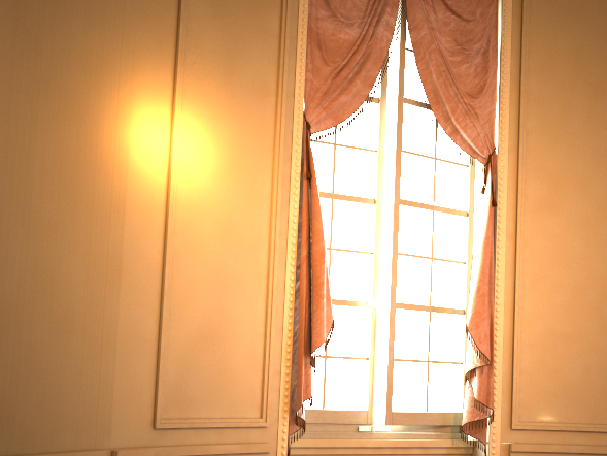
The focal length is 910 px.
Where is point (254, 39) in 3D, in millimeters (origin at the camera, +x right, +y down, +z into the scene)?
(-255, -988, 4951)

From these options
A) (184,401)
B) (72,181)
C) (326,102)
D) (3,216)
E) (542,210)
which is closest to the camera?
(3,216)

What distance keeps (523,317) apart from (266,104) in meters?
2.00

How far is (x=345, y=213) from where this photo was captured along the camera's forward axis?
5.43 m

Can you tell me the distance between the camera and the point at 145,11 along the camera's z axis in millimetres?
4458

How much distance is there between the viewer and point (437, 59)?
5549 mm

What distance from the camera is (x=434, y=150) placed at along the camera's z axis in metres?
5.66

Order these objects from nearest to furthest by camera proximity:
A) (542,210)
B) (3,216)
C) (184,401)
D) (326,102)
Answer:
(3,216)
(184,401)
(326,102)
(542,210)

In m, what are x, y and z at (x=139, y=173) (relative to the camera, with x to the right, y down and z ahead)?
(-0.76, -0.25, 4.35)

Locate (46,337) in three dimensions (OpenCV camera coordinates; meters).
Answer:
(-1.06, 0.46, 3.86)

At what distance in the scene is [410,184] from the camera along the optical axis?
18.1 ft

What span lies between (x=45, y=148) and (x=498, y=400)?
2982 millimetres

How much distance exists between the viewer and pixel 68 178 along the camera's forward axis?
4014 millimetres

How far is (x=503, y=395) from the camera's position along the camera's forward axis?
537 centimetres

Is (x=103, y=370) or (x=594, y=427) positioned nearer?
(x=103, y=370)

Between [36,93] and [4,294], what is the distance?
84 centimetres

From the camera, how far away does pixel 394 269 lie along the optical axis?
5.36 meters

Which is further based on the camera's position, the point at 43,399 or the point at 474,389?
the point at 474,389

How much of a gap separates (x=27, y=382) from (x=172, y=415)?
2.77 ft

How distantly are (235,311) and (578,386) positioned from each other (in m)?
2.22

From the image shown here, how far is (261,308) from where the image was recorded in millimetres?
4812

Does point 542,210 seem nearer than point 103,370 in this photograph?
No

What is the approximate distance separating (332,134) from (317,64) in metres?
0.46
